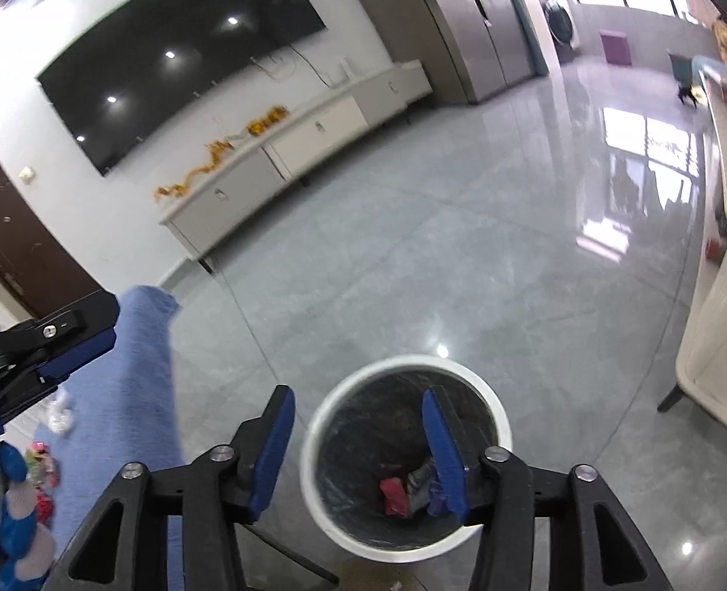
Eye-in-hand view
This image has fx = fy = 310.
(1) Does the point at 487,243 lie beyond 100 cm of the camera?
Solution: no
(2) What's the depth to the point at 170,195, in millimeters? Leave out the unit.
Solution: 1376
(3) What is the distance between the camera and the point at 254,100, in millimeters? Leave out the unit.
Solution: 1485
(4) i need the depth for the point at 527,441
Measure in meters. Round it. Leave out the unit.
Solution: 0.46
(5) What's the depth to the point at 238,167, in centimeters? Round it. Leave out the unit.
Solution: 138
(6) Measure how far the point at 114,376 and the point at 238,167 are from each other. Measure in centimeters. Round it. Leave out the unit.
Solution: 136
